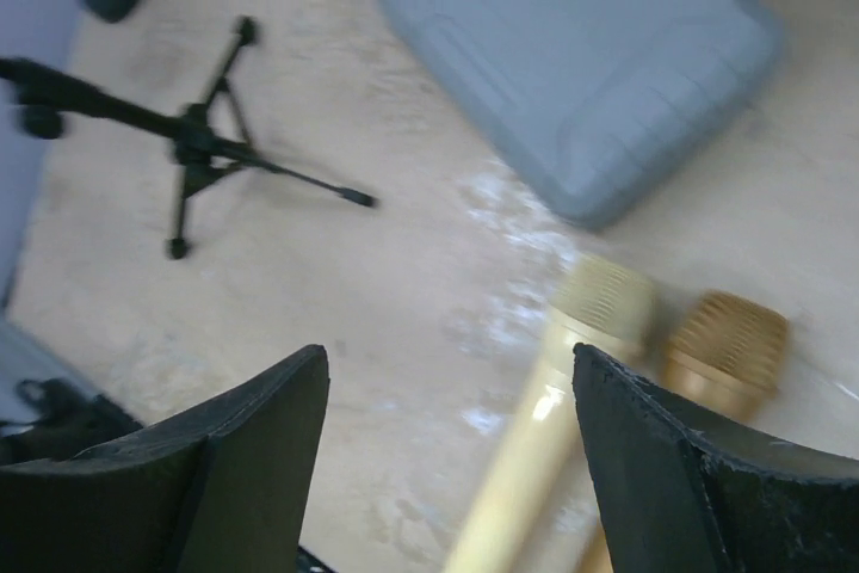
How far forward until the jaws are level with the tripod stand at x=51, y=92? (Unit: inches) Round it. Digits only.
7
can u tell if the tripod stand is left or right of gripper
left
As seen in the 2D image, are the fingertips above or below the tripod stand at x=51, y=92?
below
